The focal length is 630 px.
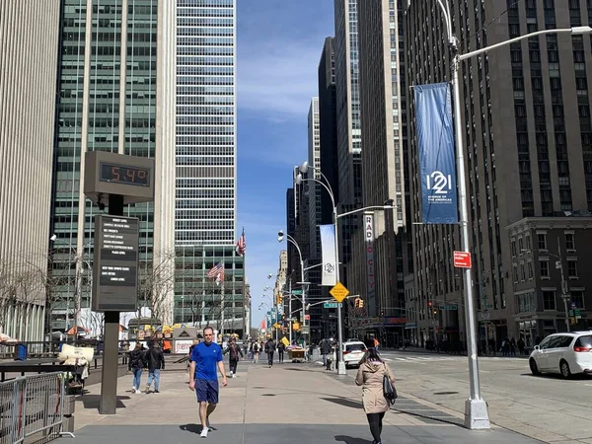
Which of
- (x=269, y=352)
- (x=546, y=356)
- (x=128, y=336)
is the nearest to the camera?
(x=546, y=356)

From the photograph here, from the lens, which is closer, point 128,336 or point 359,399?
point 359,399

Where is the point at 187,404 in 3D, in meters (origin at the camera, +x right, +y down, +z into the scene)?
(-2.78, 4.69, 16.28)

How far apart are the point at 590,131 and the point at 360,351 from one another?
51.1 m

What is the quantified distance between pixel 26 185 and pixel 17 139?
6269mm

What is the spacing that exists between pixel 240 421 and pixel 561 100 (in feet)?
234

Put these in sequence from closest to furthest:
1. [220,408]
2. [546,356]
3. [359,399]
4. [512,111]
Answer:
[220,408] < [359,399] < [546,356] < [512,111]

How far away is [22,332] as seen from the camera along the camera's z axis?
70.6 m

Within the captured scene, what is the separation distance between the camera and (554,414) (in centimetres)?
1378

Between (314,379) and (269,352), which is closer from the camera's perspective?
(314,379)

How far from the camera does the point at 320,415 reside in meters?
13.4

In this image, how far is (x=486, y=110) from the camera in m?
76.6

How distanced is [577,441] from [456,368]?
2444 cm

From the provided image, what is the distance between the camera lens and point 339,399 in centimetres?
1728

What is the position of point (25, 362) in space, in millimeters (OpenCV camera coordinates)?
(-8468, 4396, 19766)

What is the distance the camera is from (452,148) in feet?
44.4

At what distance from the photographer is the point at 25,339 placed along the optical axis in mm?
70312

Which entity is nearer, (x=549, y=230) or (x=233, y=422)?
(x=233, y=422)

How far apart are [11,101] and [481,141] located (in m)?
54.9

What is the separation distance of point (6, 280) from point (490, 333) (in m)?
53.6

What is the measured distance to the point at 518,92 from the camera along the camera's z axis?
7344 centimetres

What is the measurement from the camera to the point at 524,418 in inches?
529

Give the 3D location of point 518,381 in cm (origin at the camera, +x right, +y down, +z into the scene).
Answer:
(820, 587, 2330)
